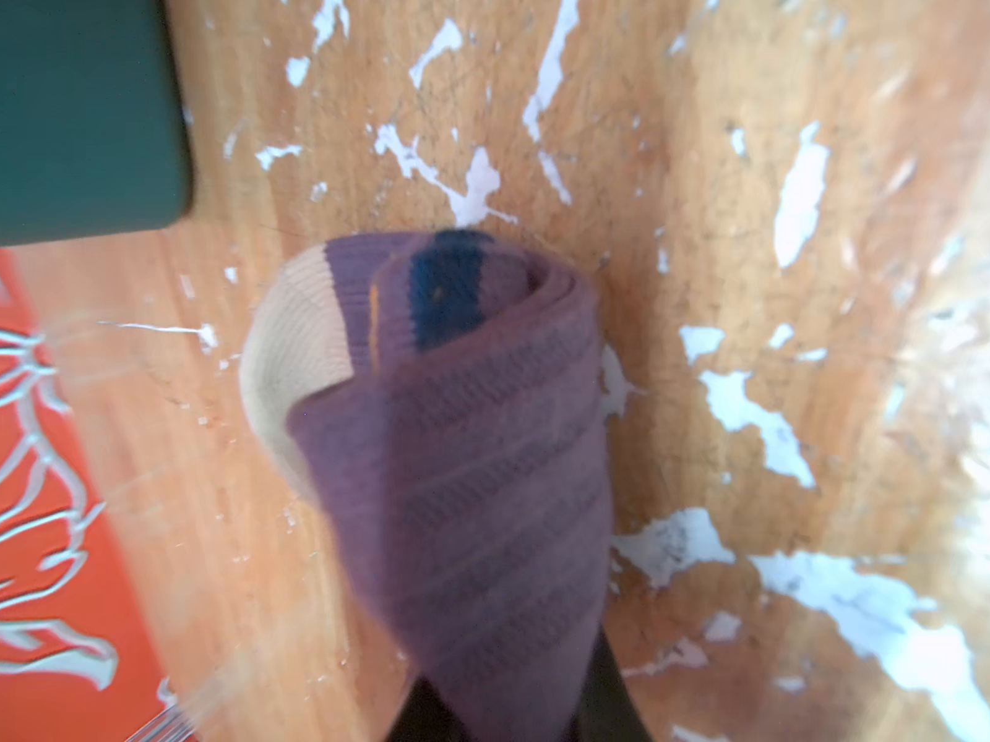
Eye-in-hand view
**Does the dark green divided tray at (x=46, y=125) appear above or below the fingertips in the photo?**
above

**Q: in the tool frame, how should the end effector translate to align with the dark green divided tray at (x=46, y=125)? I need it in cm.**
left by 12.6 cm and up by 9.0 cm

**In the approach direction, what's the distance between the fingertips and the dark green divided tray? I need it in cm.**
around 6.8 cm

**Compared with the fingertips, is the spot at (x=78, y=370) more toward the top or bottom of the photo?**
top

